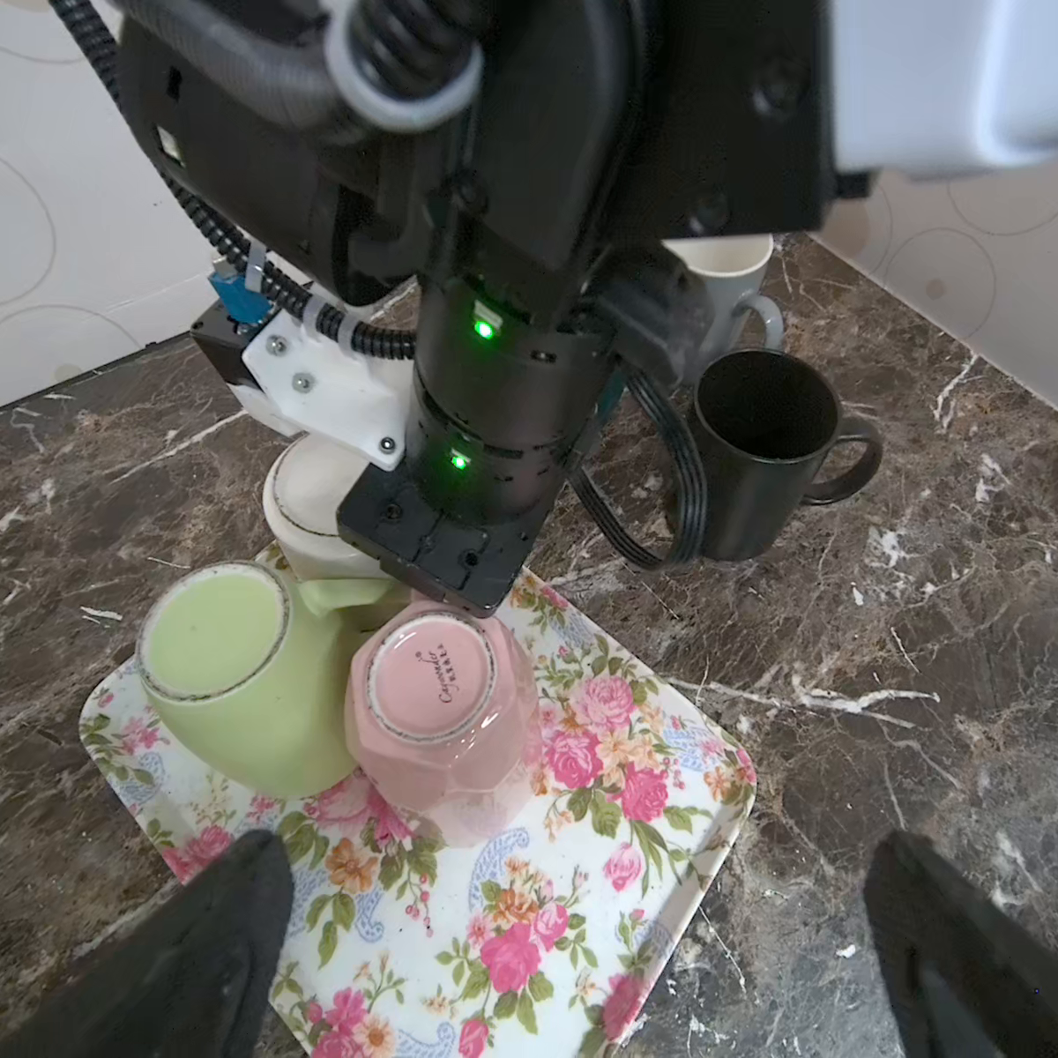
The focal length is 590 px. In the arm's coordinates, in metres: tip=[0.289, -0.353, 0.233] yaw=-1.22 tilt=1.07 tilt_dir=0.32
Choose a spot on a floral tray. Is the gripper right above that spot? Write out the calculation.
Floral tray: at (506, 945)
Spot straight below the gripper: (556, 926)
Error right in the picture ≈ -0.022 m
Error up in the picture ≈ -0.007 m
Picture right, in the arm's axes = (cos(yaw), sin(yaw)) = (cos(-1.22), sin(-1.22)) = (0.344, -0.939)
Picture up, in the arm's axes = (-sin(yaw), cos(yaw)) = (0.939, 0.344)
Move = error right × picture right + error up × picture up = -0.022 × (0.344, -0.939) + (-0.007) × (0.939, 0.344) = (-0.014, 0.018) m
Target = tip + move = (0.289, -0.353) + (-0.014, 0.018) = (0.275, -0.335) m
Length of the move = √((-0.014)² + 0.018²) = 0.023 m
Lined up (within 0.02 m)? 0.023 ≥ 0.02, so no
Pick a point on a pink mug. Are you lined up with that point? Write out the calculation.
Pink mug: at (441, 696)
Spot straight below the gripper: (556, 926)
Error right in the picture ≈ -0.044 m
Error up in the picture ≈ 0.062 m
Picture right, in the arm's axes = (cos(yaw), sin(yaw)) = (cos(-1.22), sin(-1.22)) = (0.344, -0.939)
Picture up, in the arm's axes = (-sin(yaw), cos(yaw)) = (0.939, 0.344)
Move = error right × picture right + error up × picture up = -0.044 × (0.344, -0.939) + 0.062 × (0.939, 0.344) = (0.043, 0.063) m
Target = tip + move = (0.289, -0.353) + (0.043, 0.063) = (0.332, -0.290) m
Length of the move = √(0.043² + 0.063²) = 0.076 m
Lined up (within 0.02 m)? 0.076 ≥ 0.02, so no
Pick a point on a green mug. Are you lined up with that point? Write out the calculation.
Green mug: at (247, 641)
Spot straight below the gripper: (556, 926)
Error right in the picture ≈ -0.123 m
Error up in the picture ≈ 0.083 m
Picture right, in the arm's axes = (cos(yaw), sin(yaw)) = (cos(-1.22), sin(-1.22)) = (0.344, -0.939)
Picture up, in the arm's axes = (-sin(yaw), cos(yaw)) = (0.939, 0.344)
Move = error right × picture right + error up × picture up = -0.123 × (0.344, -0.939) + 0.083 × (0.939, 0.344) = (0.036, 0.144) m
Target = tip + move = (0.289, -0.353) + (0.036, 0.144) = (0.325, -0.209) m
Length of the move = √(0.036² + 0.144²) = 0.148 m
Lined up (within 0.02 m)? 0.148 ≥ 0.02, so no
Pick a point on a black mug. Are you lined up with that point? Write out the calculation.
Black mug: at (771, 420)
Spot straight below the gripper: (556, 926)
Error right in the picture ≈ 0.126 m
Error up in the picture ≈ 0.243 m
Picture right, in the arm's axes = (cos(yaw), sin(yaw)) = (cos(-1.22), sin(-1.22)) = (0.344, -0.939)
Picture up, in the arm's axes = (-sin(yaw), cos(yaw)) = (0.939, 0.344)
Move = error right × picture right + error up × picture up = 0.126 × (0.344, -0.939) + 0.243 × (0.939, 0.344) = (0.272, -0.035) m
Target = tip + move = (0.289, -0.353) + (0.272, -0.035) = (0.561, -0.388) m
Length of the move = √(0.272² + (-0.035)²) = 0.274 m
Lined up (within 0.02 m)? 0.274 ≥ 0.02, so no
